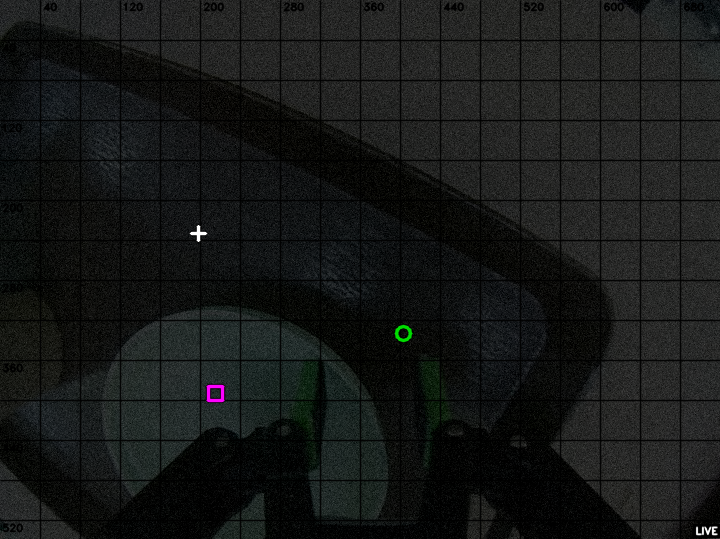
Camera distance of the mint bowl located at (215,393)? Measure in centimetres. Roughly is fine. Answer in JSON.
{"estimate_cm": 17}
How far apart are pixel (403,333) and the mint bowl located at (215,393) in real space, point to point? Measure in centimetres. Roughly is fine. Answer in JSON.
{"estimate_cm": 9}
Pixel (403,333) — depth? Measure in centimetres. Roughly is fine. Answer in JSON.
{"estimate_cm": 18}
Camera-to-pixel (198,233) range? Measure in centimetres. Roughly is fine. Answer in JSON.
{"estimate_cm": 18}
